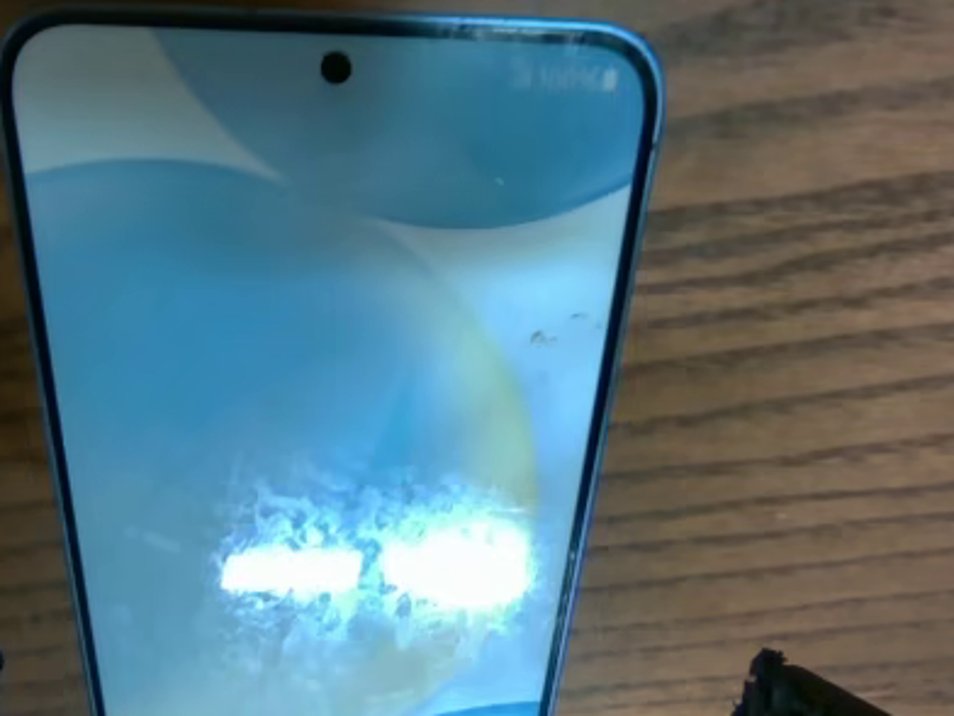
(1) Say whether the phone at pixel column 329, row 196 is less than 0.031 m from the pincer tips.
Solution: No.
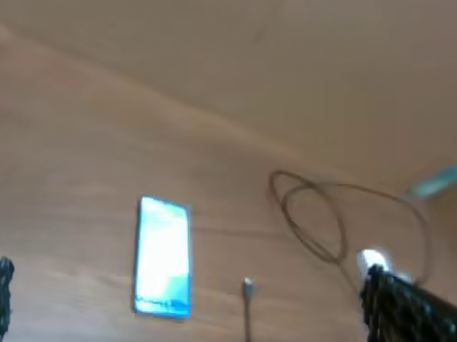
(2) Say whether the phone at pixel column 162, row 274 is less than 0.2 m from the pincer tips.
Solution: No.
